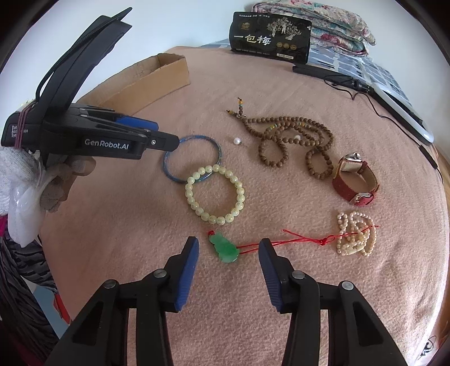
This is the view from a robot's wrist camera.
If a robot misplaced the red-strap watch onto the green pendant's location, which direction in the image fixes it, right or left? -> Right
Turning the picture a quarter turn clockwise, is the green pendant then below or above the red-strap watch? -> Above
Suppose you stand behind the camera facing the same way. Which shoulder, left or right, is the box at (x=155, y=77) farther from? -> Right
